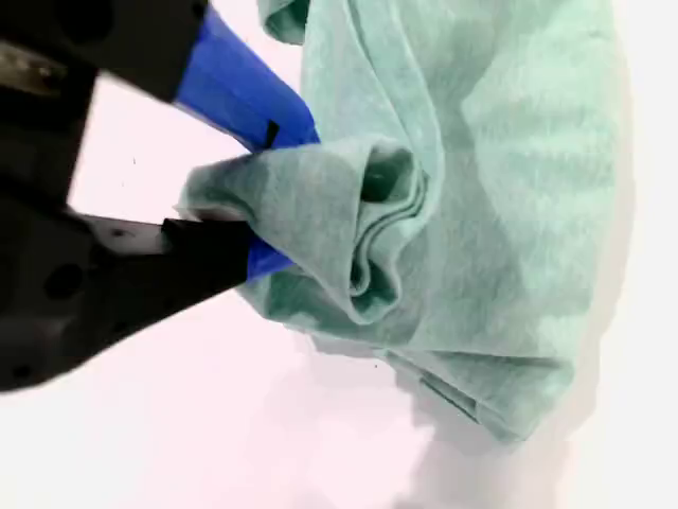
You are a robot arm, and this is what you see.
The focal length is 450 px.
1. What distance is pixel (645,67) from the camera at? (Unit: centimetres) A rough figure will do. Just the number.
16
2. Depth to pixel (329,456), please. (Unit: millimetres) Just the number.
208
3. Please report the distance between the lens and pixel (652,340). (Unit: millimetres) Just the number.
142
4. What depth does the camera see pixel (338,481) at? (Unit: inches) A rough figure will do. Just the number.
8
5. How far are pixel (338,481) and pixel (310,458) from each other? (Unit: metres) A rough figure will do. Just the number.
0.02
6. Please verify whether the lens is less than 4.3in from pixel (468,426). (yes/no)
No
